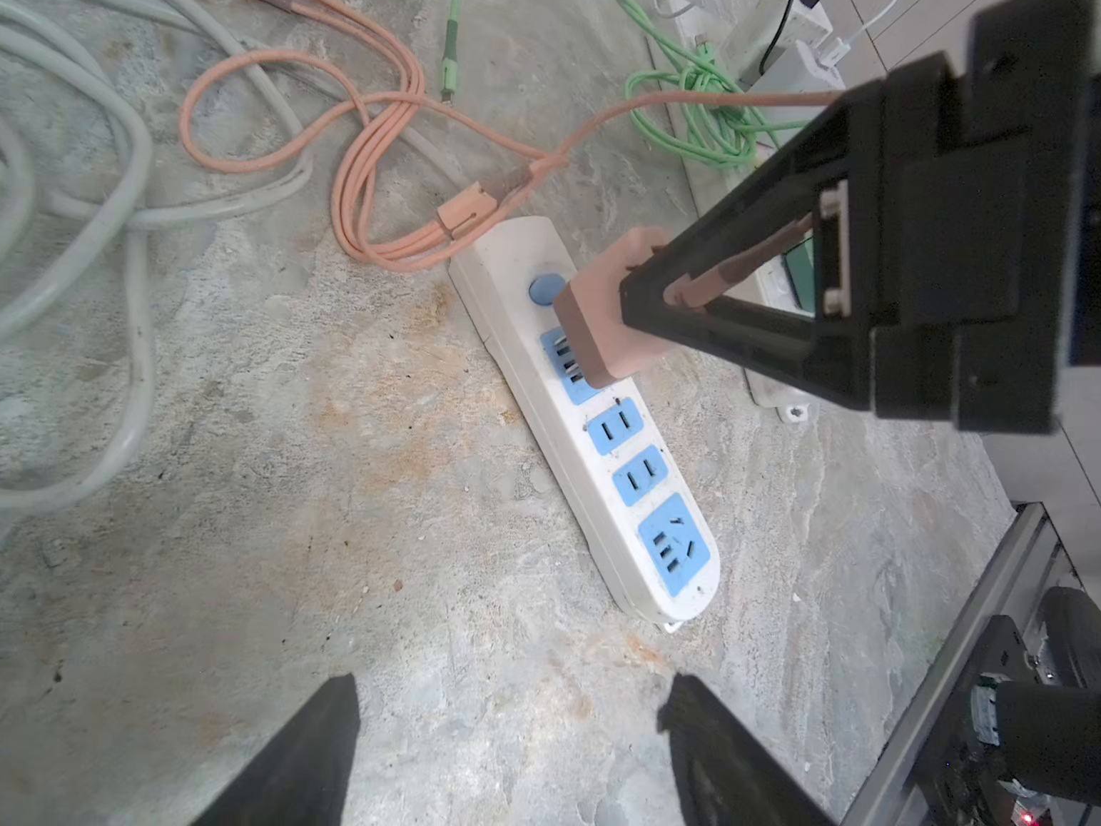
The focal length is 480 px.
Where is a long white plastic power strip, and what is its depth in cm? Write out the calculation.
Location: (653, 547)
Edges: (492, 230), (689, 618)
Span in the image = √((689 − 492)² + (618 − 230)²) = 435 px
Actual span ≈ 18.4 cm
Depth = focal length × actual span ÷ span in the image = 480 × 18.4 ÷ 435 = 20.3 cm
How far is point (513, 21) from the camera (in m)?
0.303
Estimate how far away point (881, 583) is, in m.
0.334
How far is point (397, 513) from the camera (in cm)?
18.6
